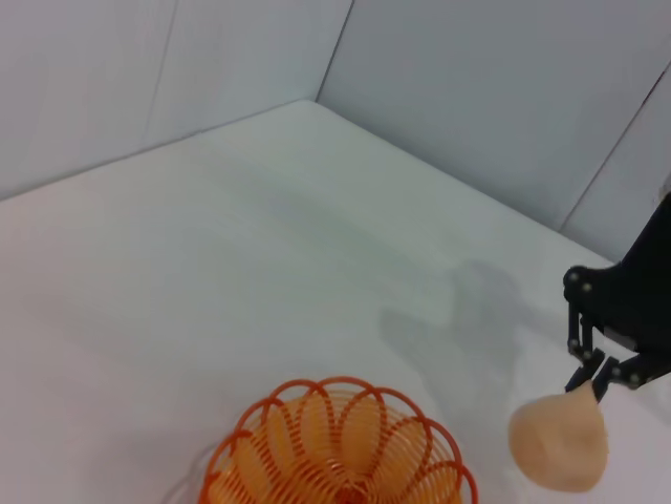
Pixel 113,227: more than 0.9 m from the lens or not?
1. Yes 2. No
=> 2. No
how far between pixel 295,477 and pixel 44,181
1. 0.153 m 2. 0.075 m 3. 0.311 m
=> 3. 0.311 m
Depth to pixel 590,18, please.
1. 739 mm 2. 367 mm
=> 1. 739 mm
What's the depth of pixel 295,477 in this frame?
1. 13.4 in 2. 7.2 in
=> 1. 13.4 in
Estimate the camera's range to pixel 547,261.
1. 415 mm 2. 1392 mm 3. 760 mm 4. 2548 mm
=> 3. 760 mm
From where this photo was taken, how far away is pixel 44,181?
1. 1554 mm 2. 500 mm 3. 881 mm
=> 2. 500 mm
